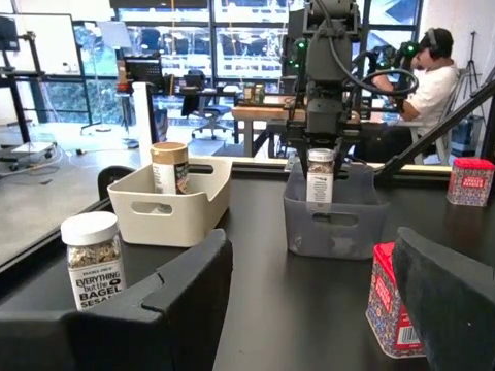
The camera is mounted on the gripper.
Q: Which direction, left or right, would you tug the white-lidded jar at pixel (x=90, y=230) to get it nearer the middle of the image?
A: right
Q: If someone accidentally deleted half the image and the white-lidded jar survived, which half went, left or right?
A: right
